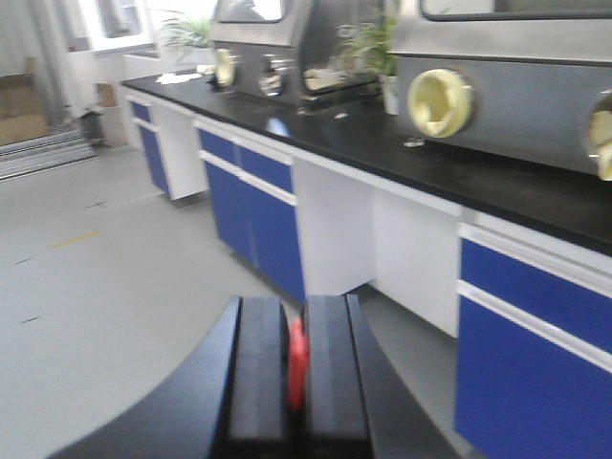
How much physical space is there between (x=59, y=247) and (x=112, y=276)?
0.555m

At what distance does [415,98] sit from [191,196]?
2134mm

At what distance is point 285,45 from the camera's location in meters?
1.552

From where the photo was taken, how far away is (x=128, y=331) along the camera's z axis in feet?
5.923

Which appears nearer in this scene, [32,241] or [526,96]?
[526,96]

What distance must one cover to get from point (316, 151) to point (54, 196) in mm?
2641

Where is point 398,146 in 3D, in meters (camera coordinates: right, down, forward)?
(0.267, -0.159, 1.205)

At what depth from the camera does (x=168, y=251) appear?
7.784 feet

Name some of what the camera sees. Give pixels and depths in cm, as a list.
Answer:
- red spoon (298, 361): 9.3 cm

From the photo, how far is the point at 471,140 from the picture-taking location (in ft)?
3.398

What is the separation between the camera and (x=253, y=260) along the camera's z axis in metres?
1.995

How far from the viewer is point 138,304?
196.7cm

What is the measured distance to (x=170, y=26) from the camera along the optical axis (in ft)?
9.361

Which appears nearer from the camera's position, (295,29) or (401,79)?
(401,79)

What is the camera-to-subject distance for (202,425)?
7.1 cm

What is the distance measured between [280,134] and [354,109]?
314mm

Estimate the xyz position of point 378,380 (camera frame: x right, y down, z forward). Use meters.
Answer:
(0.015, 0.031, 0.086)
